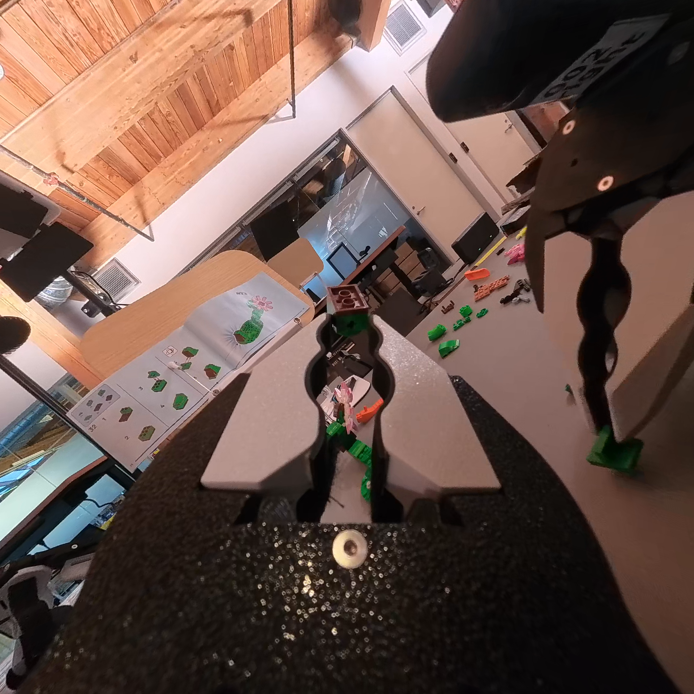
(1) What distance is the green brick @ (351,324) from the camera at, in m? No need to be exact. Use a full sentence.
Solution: Judging by eye, the green brick @ (351,324) is 0.14 meters from the camera.
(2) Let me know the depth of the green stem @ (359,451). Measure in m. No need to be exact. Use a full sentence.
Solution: From the viewpoint of this photo, the green stem @ (359,451) is 0.30 meters away.
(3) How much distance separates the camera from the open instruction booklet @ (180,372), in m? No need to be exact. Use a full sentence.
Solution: The distance between the camera and the open instruction booklet @ (180,372) comes out to 0.45 meters.
